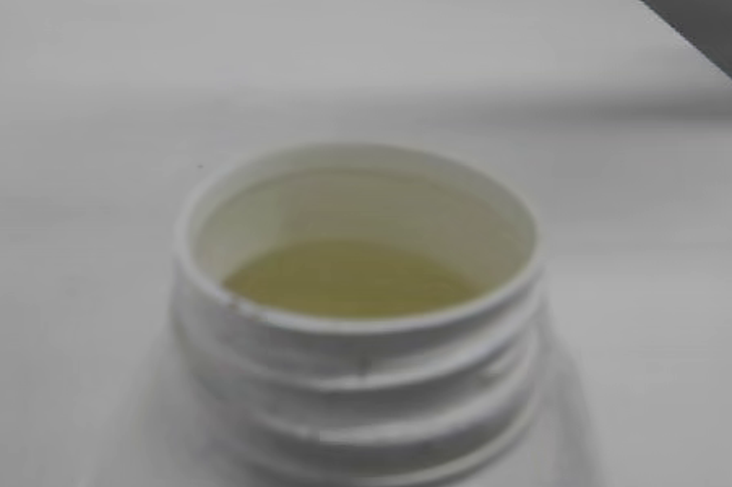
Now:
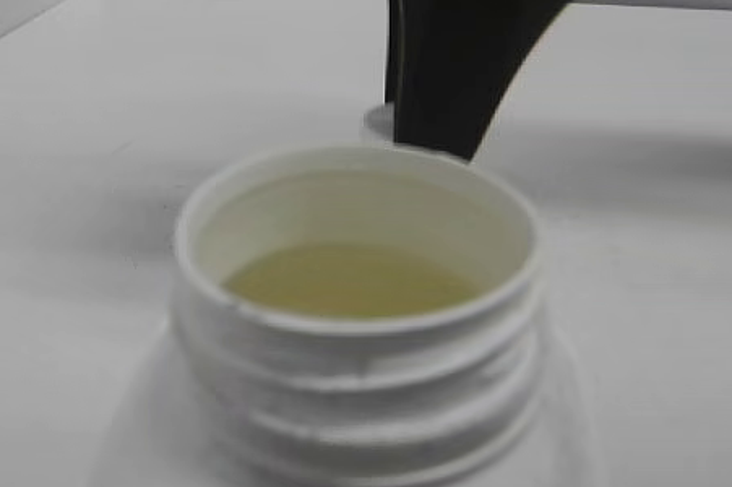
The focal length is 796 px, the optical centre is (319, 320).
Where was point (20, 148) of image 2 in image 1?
out of view
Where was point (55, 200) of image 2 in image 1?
out of view
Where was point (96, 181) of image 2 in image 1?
out of view
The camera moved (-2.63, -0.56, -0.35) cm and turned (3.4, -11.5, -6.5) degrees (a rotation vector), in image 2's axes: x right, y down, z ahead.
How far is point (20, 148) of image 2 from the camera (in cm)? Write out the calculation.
Match in image 1: out of view, so can't triangulate
Estimated depth ≈ 35.0 cm
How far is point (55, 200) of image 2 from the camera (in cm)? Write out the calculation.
Match in image 1: out of view, so can't triangulate
Estimated depth ≈ 31.4 cm
